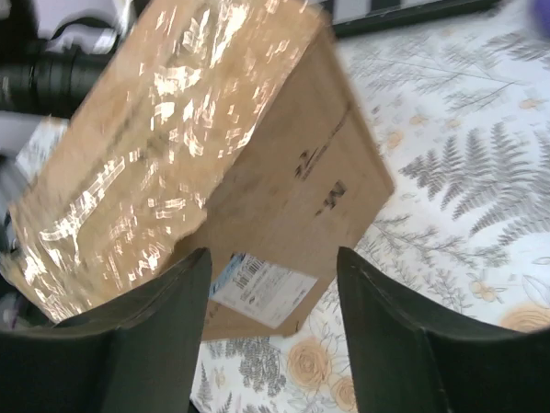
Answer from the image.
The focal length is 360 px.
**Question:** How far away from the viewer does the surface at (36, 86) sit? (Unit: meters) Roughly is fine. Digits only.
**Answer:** 0.27

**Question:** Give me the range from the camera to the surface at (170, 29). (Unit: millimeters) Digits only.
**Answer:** 169

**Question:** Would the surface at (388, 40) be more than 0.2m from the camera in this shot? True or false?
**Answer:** True.

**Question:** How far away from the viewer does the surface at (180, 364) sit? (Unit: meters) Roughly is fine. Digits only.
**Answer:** 0.10

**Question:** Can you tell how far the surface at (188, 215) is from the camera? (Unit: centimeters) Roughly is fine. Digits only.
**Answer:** 14

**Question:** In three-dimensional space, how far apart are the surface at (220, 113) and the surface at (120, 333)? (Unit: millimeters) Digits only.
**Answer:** 102

